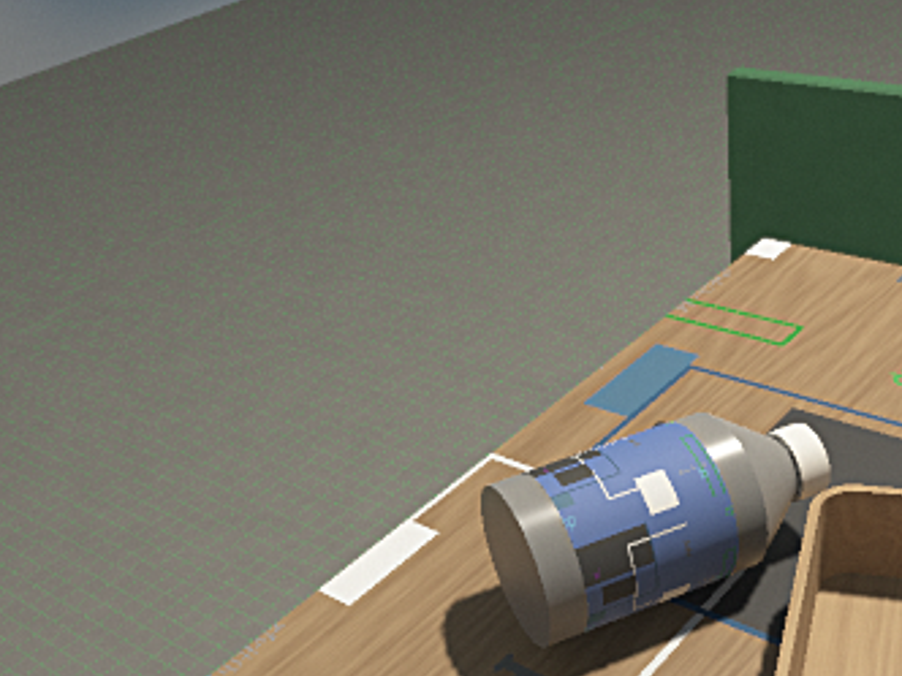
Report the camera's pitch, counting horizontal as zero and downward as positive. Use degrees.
28 deg.
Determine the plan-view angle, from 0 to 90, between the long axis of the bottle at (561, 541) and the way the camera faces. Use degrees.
74 deg.
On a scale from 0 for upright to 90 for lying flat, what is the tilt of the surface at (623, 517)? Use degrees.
46 deg.
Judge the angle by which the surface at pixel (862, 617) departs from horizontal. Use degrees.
0 deg.
